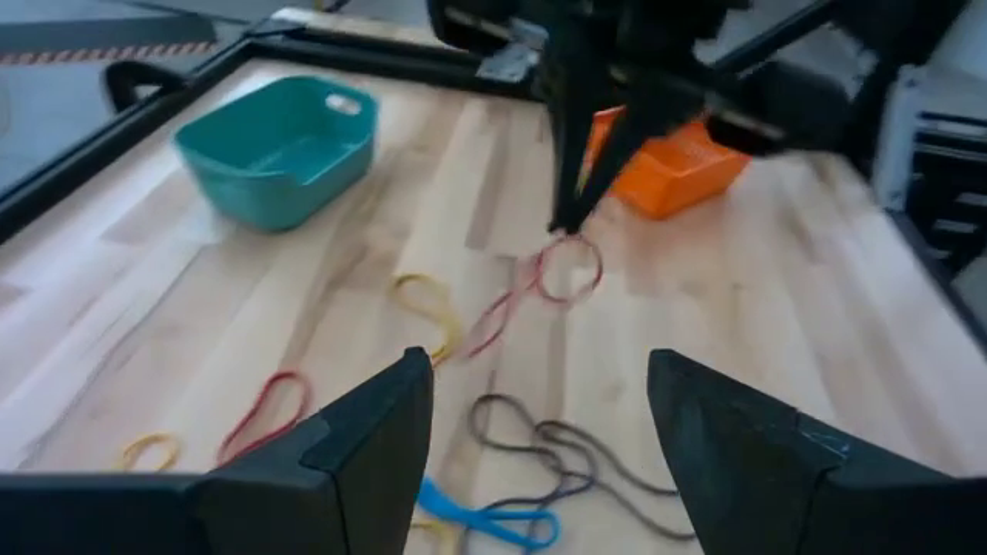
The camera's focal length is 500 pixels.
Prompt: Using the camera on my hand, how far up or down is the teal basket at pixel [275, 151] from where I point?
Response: 0.5 in up.

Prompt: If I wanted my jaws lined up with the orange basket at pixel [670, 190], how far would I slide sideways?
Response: From here, 5.3 in right.

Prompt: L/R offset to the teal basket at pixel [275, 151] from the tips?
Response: 8.5 in left, approximately.

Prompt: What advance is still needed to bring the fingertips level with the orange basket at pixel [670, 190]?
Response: About 13.0 in along the axis.

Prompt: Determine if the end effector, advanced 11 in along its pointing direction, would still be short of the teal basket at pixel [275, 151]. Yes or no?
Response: Yes.

